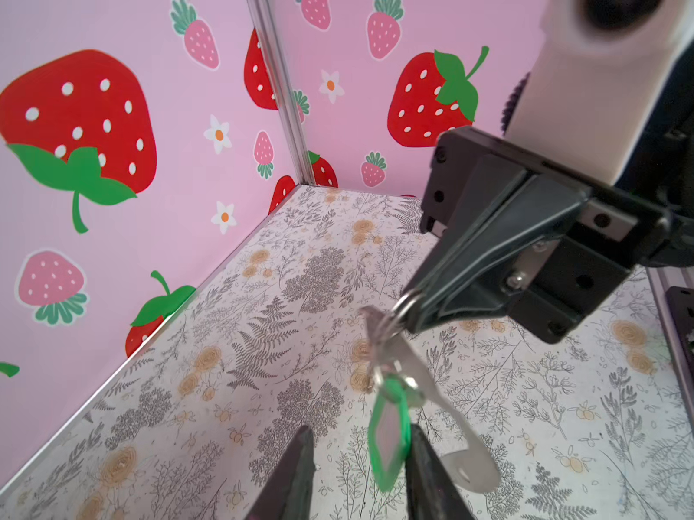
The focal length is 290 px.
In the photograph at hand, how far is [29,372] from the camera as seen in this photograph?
0.393m

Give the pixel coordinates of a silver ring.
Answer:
(407, 305)

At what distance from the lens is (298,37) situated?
2.067ft

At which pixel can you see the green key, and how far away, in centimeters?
(387, 431), 9.4 centimeters

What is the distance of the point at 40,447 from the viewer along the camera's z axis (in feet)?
1.347

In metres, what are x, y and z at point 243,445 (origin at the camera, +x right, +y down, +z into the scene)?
(-0.126, 0.213, 0.354)

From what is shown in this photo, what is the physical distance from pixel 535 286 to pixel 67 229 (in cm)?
54.3

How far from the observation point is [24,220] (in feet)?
1.229

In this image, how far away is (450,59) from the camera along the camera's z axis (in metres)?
0.529

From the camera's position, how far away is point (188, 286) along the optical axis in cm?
58.0

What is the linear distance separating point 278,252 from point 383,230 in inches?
8.63

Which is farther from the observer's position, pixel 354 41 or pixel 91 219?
pixel 354 41

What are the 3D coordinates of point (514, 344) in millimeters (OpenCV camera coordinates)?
(230, 110, 385)

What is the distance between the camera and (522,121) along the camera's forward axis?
136mm

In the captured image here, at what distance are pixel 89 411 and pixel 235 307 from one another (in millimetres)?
231

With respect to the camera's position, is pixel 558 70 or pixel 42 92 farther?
pixel 42 92

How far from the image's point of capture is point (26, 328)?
15.22 inches

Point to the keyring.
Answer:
[430,391]

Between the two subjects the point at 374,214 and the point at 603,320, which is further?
the point at 374,214

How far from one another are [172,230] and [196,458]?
0.354 m
